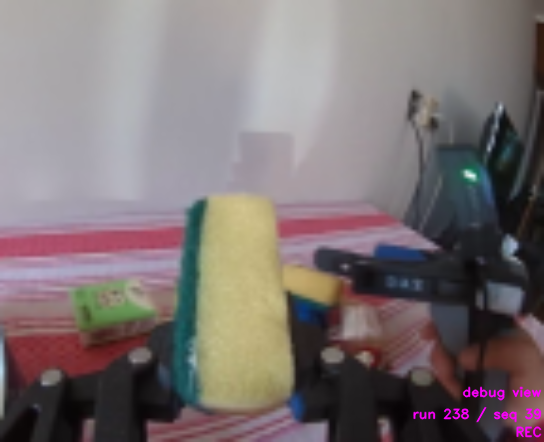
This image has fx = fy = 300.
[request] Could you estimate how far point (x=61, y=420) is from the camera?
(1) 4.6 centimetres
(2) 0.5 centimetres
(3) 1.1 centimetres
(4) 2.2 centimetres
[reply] (1)
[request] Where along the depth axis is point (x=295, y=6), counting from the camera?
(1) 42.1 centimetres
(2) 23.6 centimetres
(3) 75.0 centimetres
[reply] (1)
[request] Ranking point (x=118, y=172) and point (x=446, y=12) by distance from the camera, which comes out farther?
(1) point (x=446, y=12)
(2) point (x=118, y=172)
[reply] (1)
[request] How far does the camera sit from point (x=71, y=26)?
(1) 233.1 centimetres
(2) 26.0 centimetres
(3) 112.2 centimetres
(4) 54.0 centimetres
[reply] (2)
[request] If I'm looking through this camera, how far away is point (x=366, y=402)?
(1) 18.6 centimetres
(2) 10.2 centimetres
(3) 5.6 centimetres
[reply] (3)
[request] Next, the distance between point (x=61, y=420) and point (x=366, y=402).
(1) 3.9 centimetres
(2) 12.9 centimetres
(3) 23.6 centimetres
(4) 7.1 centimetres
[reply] (4)
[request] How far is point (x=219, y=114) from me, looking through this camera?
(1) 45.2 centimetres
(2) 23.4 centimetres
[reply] (1)
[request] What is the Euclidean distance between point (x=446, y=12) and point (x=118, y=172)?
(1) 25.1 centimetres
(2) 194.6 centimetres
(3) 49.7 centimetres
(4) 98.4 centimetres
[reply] (4)
